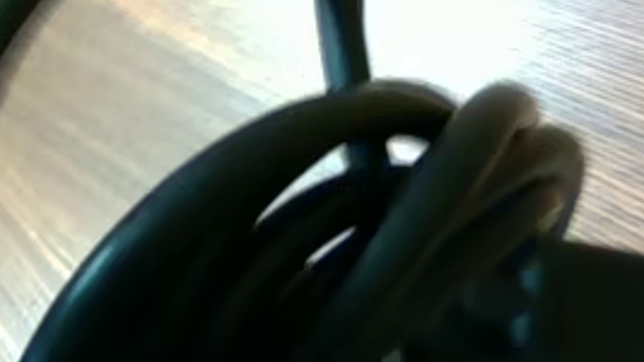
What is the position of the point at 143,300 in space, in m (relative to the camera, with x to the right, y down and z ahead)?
(-0.019, 0.013, 0.083)

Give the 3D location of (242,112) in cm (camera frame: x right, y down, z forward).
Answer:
(-4.0, -3.4, 38.7)

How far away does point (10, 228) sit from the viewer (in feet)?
1.547

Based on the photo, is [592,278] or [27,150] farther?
[27,150]

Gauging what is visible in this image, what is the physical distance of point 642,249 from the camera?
0.959ft

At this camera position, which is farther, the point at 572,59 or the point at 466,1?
the point at 466,1

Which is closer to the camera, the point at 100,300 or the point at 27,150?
the point at 100,300

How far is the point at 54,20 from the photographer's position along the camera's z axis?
1.556 feet

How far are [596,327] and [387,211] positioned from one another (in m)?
0.038

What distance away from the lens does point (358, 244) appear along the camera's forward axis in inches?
3.71

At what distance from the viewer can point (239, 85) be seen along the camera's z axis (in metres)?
0.390

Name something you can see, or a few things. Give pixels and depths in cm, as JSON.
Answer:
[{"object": "thick twisted knot", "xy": [198, 310], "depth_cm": 8.6}, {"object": "flat rectangular connector", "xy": [613, 310], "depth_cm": 11.5}]

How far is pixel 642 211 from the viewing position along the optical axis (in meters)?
0.294

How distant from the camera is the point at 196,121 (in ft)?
1.318

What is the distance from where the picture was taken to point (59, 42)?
468 millimetres

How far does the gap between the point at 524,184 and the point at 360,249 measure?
2.5cm

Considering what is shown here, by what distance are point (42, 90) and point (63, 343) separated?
425 millimetres

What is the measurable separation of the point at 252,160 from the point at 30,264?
41.1 cm
